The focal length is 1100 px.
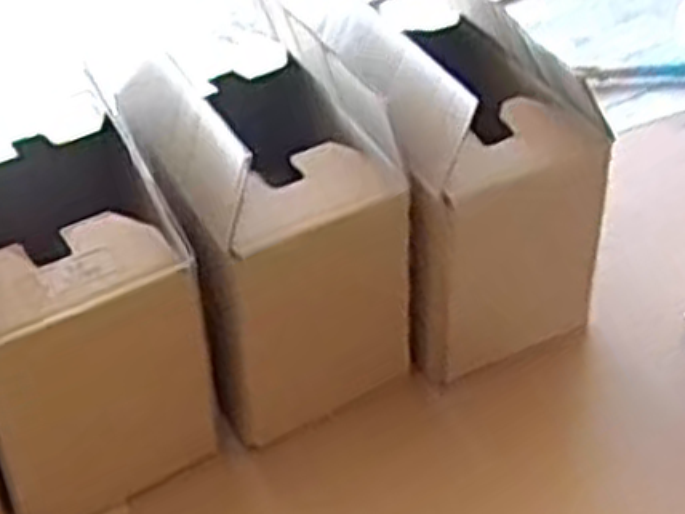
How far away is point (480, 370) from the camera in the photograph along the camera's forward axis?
761 millimetres

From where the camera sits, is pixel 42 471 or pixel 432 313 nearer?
pixel 42 471

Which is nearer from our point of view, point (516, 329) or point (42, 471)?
point (42, 471)

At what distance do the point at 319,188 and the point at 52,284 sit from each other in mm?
170

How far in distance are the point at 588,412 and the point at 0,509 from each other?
0.38m

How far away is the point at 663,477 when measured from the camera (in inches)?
26.85

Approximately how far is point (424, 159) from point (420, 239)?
0.06m

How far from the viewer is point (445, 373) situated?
754 mm

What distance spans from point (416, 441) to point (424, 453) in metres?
0.01

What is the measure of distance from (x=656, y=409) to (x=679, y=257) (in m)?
0.16

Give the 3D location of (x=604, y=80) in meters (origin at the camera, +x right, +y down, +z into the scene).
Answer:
(0.634, -0.426, 2.643)

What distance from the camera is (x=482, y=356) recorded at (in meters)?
0.75

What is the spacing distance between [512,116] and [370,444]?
237 mm

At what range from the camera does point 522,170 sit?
0.68 m

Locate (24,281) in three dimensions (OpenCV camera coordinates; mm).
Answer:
(-177, 13, 612)

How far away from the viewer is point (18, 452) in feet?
2.08

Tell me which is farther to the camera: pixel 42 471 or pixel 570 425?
pixel 570 425

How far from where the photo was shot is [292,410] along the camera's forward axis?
73.0 cm

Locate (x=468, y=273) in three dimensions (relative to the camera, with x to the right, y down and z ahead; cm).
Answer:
(8.0, 1.0, 70.0)

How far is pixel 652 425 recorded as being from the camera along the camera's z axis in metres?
0.71

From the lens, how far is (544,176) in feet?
2.25
